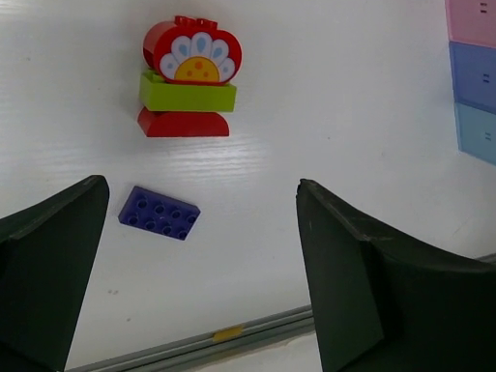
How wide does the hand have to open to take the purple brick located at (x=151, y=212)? 32 mm
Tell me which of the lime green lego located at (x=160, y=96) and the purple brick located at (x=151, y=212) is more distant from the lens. The purple brick
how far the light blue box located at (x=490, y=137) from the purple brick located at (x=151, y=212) 369 mm
